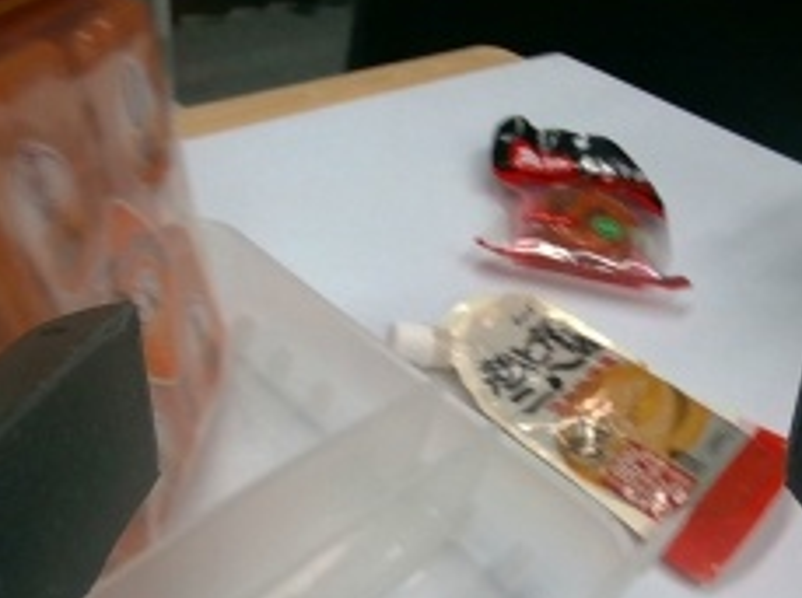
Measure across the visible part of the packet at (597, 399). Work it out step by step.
Physical size ≈ 16.0 cm
Edges: (470, 300), (754, 523)
Size in pixels = √((754 − 470)² + (523 − 300)²) = 361 px
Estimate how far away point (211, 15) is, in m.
2.419
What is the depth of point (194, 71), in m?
2.115
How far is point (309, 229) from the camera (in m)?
0.416
